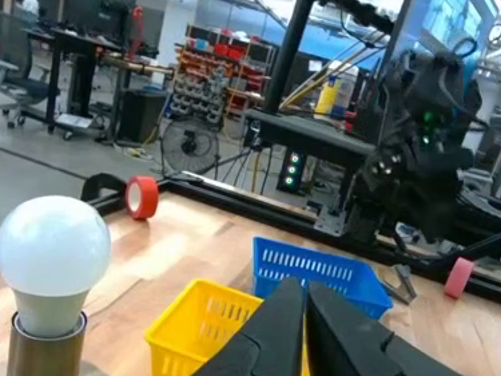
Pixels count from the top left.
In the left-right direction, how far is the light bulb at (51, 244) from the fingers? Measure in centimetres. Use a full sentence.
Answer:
Centering the tool tip on the light bulb at (51, 244) calls for a sideways translation of 11.3 cm to the left.
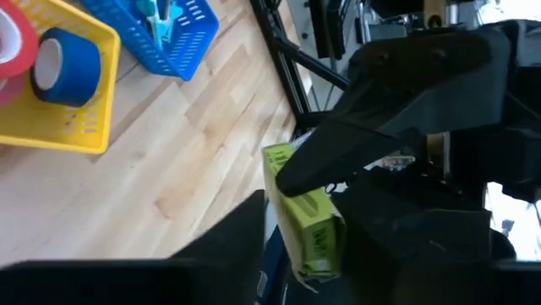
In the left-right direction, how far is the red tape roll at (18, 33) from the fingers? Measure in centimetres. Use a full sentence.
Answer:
Centering the tool tip on the red tape roll at (18, 33) calls for a sideways translation of 18.8 cm to the left.
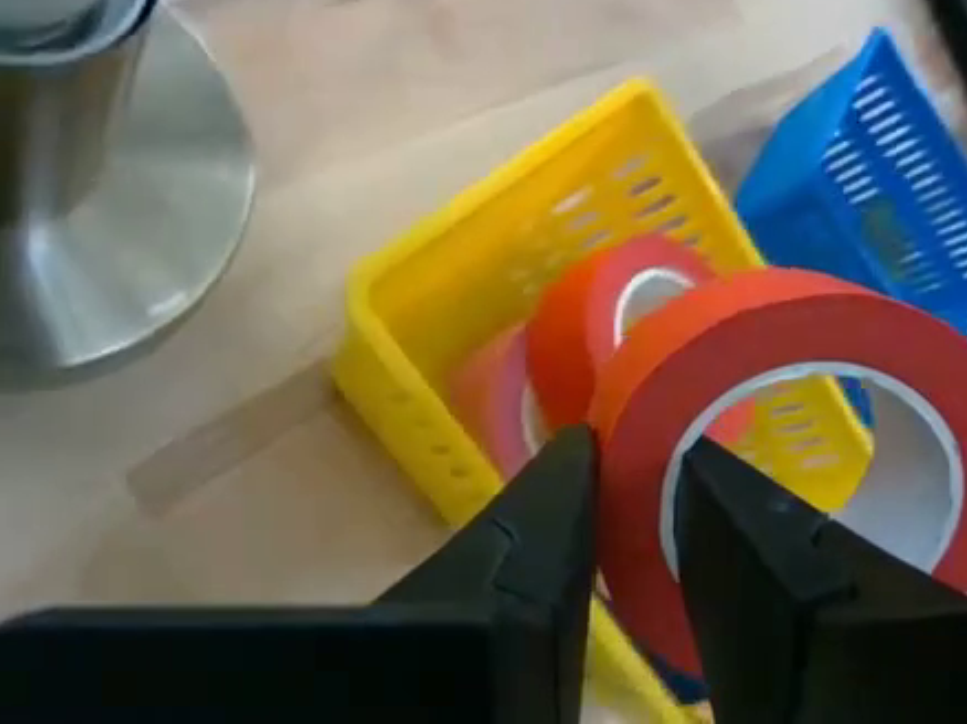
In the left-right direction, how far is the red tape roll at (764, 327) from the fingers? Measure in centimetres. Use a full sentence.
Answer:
Centering the tool tip on the red tape roll at (764, 327) calls for a sideways translation of 1.6 cm to the right.
